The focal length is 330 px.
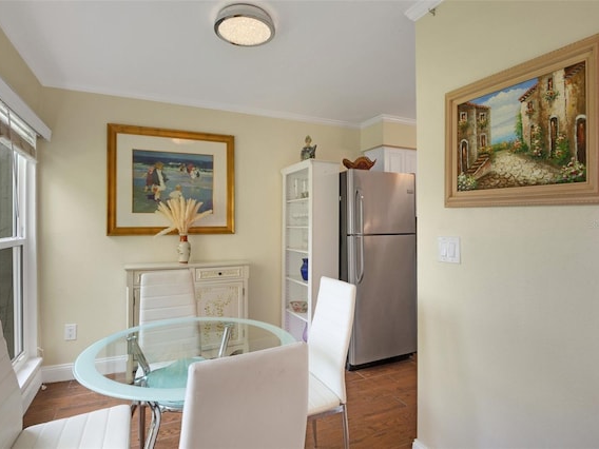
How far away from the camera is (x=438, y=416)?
68.9 inches

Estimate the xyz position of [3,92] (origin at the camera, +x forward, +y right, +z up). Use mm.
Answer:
(1802, -1638, 733)

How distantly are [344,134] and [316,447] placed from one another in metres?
3.06

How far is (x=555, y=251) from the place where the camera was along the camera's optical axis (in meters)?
1.28

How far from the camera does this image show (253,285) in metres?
3.39

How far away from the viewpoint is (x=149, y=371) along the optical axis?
161cm

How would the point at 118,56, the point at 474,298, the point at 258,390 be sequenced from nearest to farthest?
1. the point at 258,390
2. the point at 474,298
3. the point at 118,56

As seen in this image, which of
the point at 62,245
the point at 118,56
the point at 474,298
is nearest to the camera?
the point at 474,298

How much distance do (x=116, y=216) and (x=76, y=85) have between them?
44.0 inches

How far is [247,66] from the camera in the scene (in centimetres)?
248

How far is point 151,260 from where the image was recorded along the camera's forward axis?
2987 mm

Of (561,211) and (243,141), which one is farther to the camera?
(243,141)

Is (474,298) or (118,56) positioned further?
(118,56)

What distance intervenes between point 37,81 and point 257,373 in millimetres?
2966

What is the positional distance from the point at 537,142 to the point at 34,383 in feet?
11.2

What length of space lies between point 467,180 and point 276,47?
1470mm

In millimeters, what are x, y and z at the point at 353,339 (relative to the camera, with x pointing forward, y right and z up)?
(3009, 483, -1032)

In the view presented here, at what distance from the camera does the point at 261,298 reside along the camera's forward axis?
11.2ft

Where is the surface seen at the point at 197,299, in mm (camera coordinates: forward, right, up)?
(2902, -893, -660)

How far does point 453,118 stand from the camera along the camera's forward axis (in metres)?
1.65

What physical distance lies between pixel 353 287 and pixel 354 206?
4.72ft

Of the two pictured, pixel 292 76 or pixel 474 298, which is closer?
pixel 474 298

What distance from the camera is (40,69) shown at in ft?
8.01
